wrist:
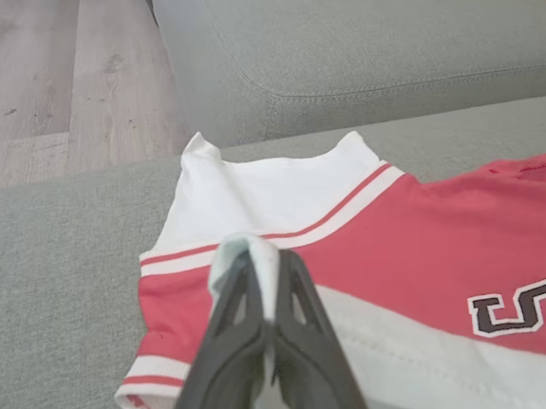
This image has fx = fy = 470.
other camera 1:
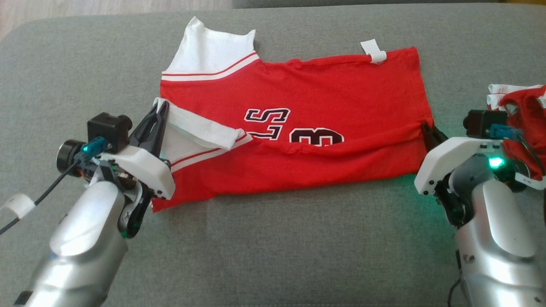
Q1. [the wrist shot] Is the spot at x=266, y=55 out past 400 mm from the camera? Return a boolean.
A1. True

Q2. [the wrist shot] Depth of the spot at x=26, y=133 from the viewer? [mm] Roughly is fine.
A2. ~1076 mm.

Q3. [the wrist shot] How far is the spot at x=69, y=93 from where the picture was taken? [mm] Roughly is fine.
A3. ~1236 mm.

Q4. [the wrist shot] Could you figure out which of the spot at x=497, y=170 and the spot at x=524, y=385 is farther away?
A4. The spot at x=497, y=170.

